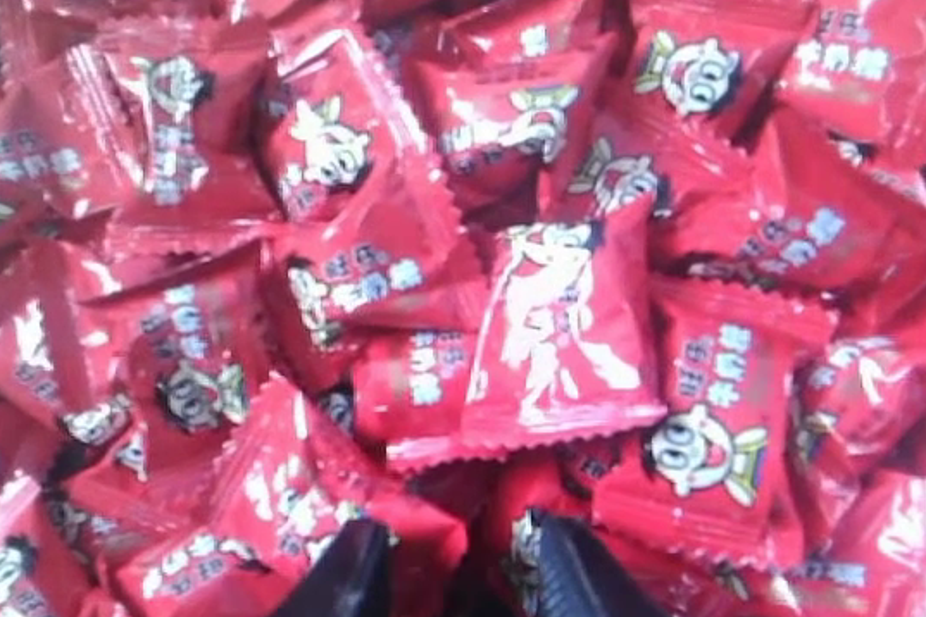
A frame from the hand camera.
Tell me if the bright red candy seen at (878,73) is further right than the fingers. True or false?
true
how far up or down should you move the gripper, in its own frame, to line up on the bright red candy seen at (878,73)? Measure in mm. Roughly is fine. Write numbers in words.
sixty-six millimetres up
